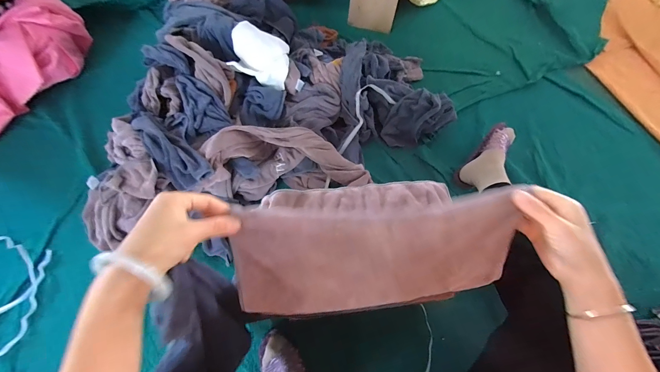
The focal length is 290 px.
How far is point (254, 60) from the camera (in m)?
0.712
